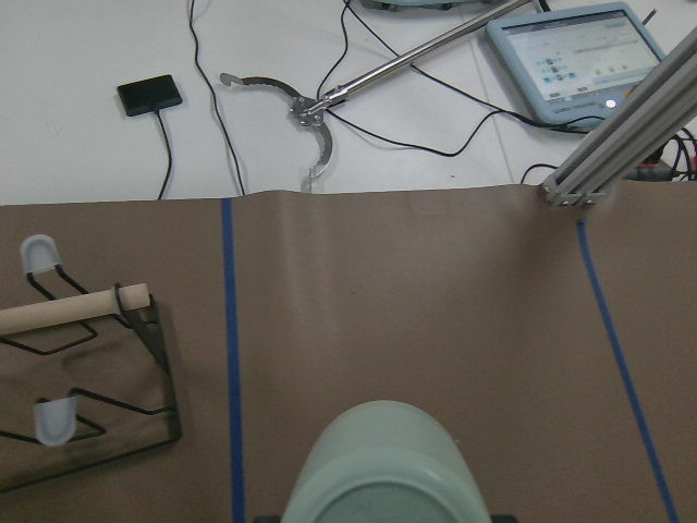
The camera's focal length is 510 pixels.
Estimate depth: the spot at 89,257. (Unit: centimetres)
The depth is 47.7 cm.
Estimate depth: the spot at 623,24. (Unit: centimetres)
The depth is 87.7 cm.
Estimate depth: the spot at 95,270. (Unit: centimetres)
The depth is 47.3 cm.
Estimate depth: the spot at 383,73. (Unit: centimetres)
The depth is 76.2 cm.
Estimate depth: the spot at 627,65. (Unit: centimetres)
The depth is 83.7 cm.
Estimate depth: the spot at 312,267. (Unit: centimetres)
The depth is 51.1 cm.
